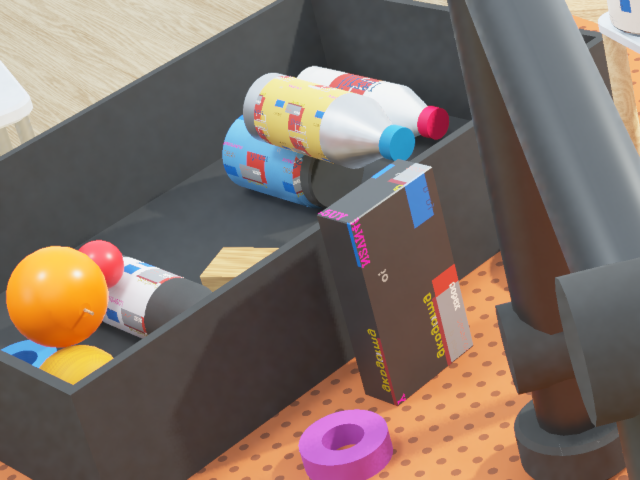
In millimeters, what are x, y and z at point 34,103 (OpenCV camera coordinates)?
(-690, -330, 4312)

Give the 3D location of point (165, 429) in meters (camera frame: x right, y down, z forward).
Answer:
(-0.113, 0.139, 1.306)

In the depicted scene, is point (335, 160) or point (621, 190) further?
point (335, 160)

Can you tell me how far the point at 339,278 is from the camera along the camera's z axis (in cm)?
131.8

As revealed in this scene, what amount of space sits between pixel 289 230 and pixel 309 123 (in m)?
0.134

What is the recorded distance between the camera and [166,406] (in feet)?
4.270

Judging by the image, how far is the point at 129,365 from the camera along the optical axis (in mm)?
1270

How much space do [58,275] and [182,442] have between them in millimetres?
162

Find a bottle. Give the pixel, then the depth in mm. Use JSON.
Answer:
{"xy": [323, 122], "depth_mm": 1521}

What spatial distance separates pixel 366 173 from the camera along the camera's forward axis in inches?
66.59

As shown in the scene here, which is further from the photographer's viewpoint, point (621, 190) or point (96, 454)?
point (96, 454)

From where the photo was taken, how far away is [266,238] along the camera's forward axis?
162.6cm

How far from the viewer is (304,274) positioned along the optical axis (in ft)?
4.481

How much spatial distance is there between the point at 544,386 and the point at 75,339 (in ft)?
1.277

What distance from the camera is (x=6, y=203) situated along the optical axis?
64.48 inches

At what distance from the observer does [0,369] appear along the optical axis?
1.314 m

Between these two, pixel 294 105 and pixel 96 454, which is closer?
pixel 96 454

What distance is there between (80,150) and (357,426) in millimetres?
501
